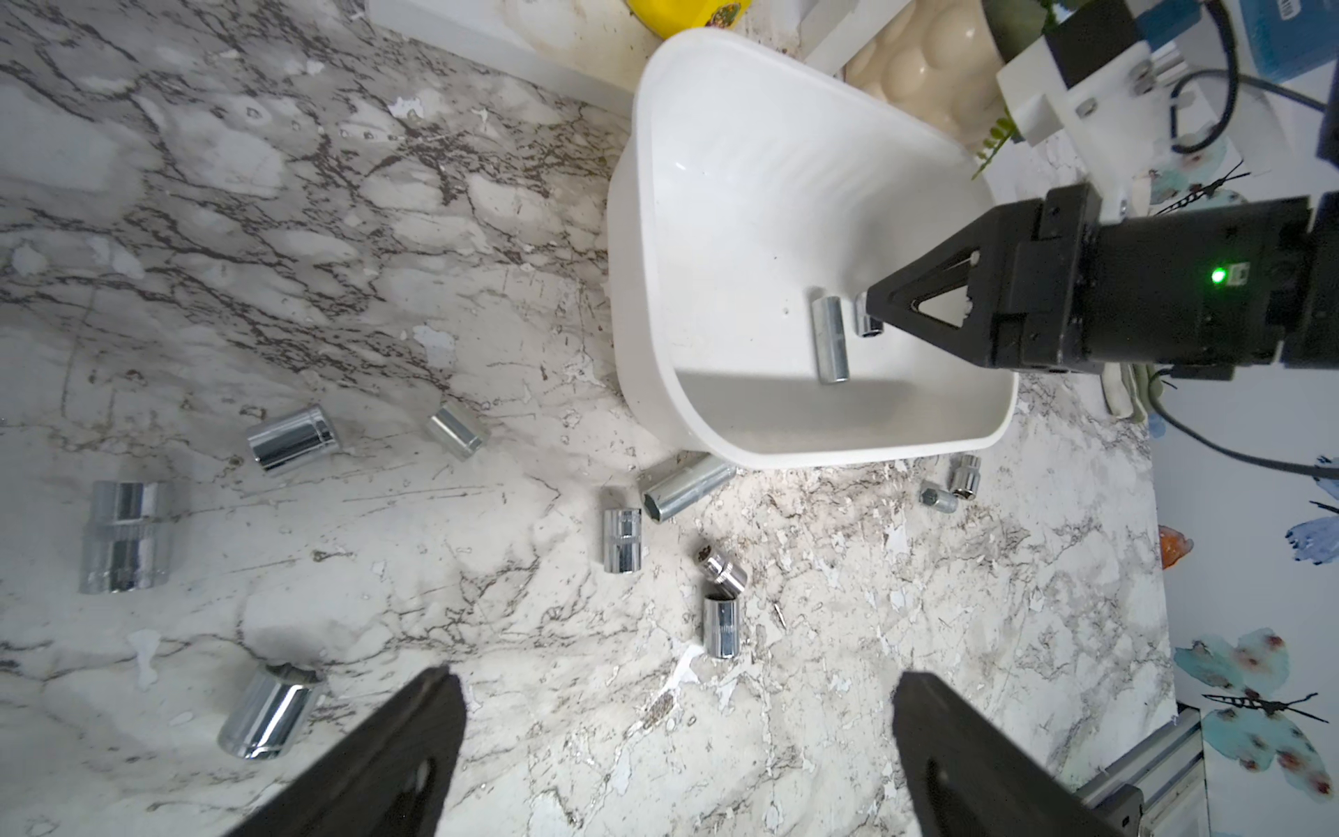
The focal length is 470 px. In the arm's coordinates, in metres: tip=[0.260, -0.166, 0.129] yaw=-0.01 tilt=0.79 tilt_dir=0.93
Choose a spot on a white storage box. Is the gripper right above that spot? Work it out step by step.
White storage box: at (760, 160)
Spot straight below the gripper: (529, 593)
Gap right in the picture ≈ 0.106 m
Gap up in the picture ≈ 0.205 m
Picture right, in the arm's axes = (cos(yaw), sin(yaw)) = (cos(-0.01), sin(-0.01)) = (1.000, -0.010)
Picture up, in the arm's axes = (-sin(yaw), cos(yaw)) = (0.010, 1.000)
Move = gap right × picture right + gap up × picture up = 0.106 × (1.000, -0.010) + 0.205 × (0.010, 1.000) = (0.108, 0.204) m
Target = tip + move = (0.260, -0.166) + (0.108, 0.204) = (0.368, 0.038) m
Length of the move = √(0.108² + 0.204²) = 0.231 m
Lined up (within 0.02 m)? 0.231 ≥ 0.02, so no
